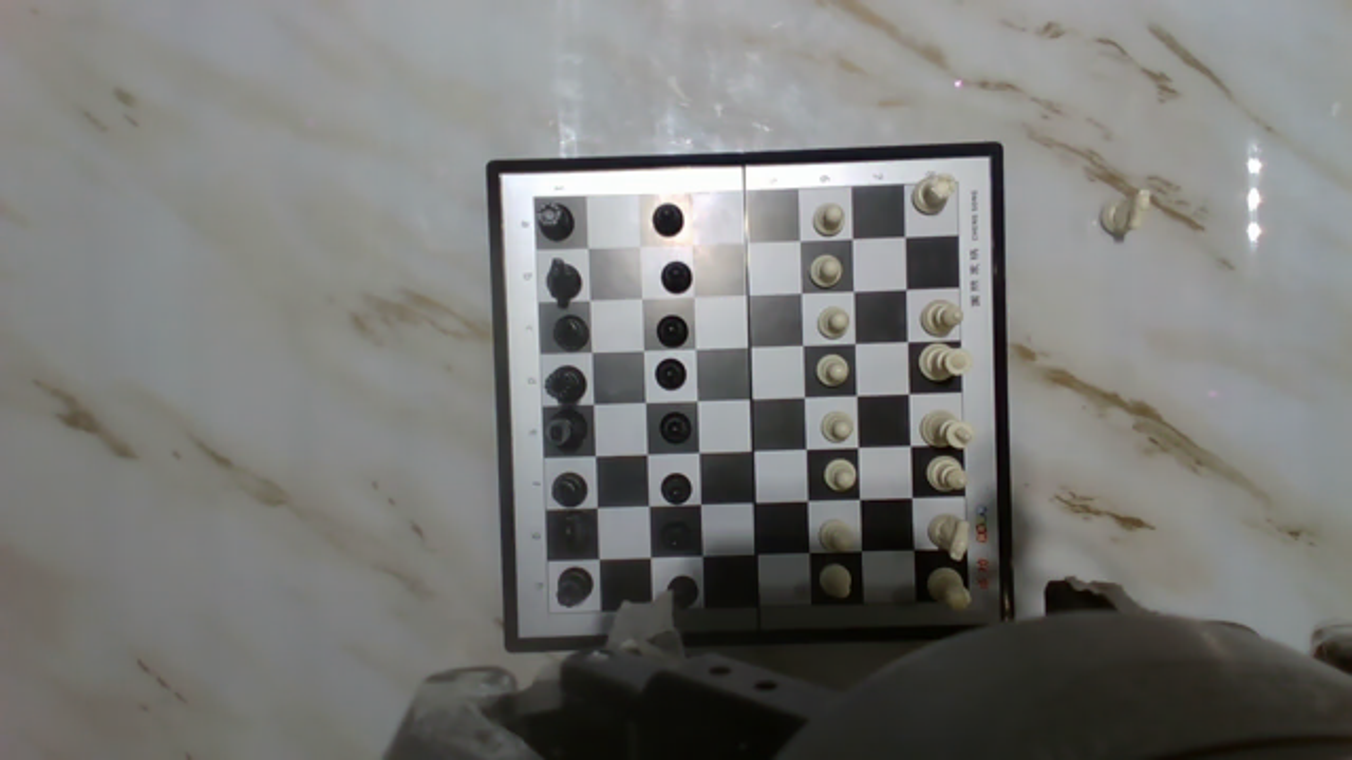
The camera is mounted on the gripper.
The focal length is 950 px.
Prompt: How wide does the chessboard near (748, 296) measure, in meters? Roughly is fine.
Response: I'd estimate 0.22 meters.

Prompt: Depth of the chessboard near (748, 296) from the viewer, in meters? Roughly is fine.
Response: Around 0.41 meters.

